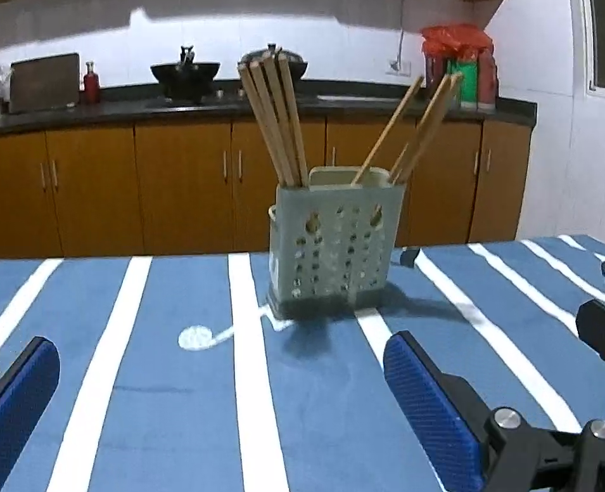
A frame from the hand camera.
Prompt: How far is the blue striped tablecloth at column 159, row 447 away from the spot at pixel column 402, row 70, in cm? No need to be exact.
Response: 228

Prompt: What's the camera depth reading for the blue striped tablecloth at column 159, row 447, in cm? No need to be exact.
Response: 24

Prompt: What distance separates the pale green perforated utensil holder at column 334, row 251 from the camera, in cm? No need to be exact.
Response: 40

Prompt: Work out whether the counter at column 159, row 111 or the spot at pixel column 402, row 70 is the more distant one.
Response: spot at pixel column 402, row 70

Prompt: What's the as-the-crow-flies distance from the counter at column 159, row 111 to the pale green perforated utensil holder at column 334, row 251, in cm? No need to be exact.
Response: 123

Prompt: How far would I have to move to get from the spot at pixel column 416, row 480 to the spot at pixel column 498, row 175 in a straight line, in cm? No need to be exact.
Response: 192

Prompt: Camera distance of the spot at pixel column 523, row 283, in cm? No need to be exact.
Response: 51

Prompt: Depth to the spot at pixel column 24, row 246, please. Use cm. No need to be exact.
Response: 143

